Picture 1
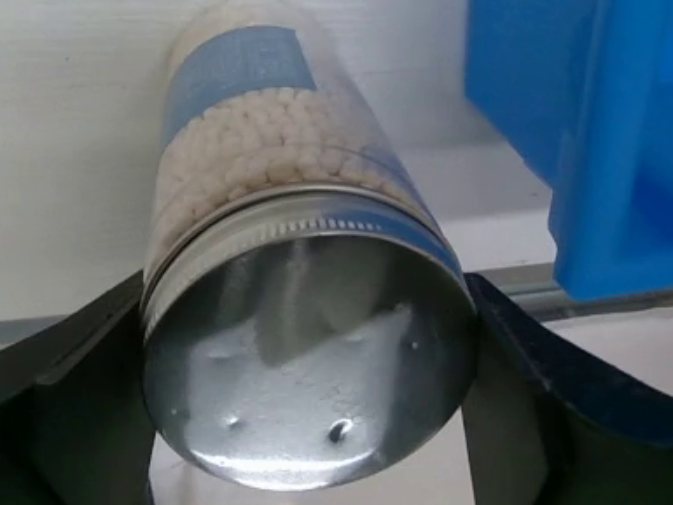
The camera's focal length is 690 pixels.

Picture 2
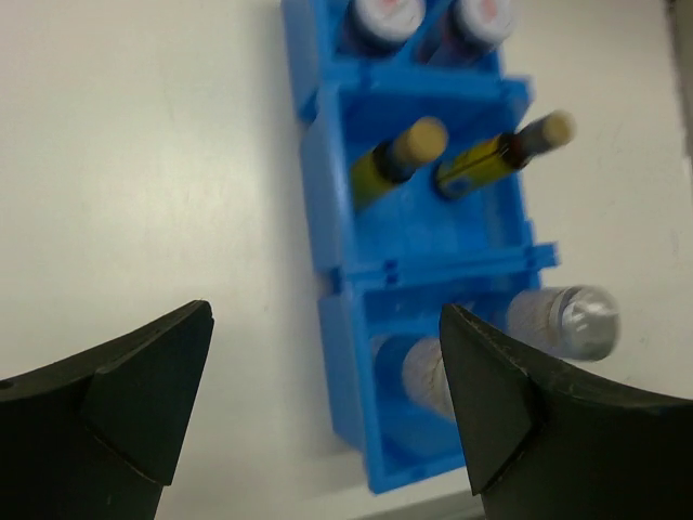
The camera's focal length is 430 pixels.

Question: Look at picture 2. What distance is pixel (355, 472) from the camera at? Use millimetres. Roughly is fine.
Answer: Somewhere near 411 mm.

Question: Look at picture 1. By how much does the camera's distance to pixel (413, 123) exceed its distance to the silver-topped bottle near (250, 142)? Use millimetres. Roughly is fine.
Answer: Around 129 mm deeper.

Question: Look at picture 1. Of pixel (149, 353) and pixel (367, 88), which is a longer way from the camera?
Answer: I think pixel (367, 88).

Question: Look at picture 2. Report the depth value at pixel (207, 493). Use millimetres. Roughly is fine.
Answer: Its depth is about 364 mm.

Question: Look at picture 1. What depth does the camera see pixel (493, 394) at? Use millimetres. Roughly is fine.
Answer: That's 111 mm.

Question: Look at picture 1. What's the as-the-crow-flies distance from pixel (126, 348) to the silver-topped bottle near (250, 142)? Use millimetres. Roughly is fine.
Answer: It comes to 45 mm.

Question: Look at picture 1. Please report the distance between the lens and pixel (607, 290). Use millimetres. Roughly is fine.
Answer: About 171 mm.

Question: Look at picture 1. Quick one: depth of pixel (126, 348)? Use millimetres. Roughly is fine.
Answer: Somewhere near 115 mm.

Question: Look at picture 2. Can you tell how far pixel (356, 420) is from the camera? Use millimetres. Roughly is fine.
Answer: Roughly 336 mm.

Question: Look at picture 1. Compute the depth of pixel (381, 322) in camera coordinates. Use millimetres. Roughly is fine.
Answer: 113 mm, roughly.

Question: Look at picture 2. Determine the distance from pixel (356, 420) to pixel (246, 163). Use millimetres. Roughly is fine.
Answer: roughly 255 mm

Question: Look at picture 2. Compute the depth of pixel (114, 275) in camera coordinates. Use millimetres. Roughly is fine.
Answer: 358 mm from the camera.

